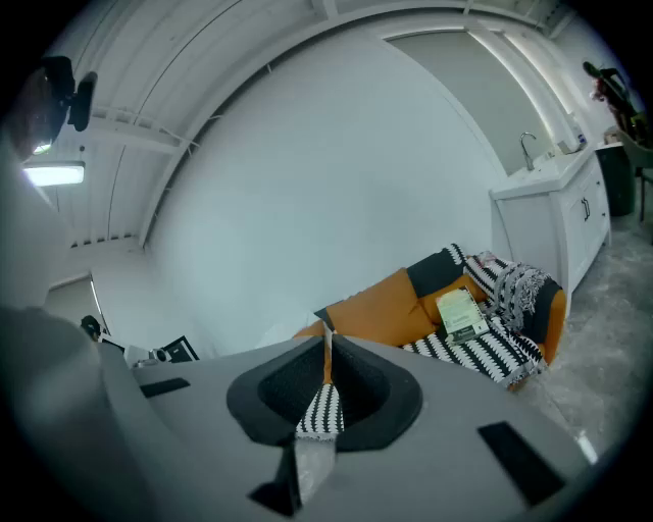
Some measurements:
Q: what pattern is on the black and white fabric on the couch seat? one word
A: zigzag
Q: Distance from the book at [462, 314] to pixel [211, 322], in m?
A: That's roughly 2.21 meters.
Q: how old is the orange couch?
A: Can't tell the couch's age from a photo.
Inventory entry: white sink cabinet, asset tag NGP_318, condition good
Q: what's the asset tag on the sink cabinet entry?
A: The asset tag is NGP_318.
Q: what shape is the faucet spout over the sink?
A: curved, like a hook
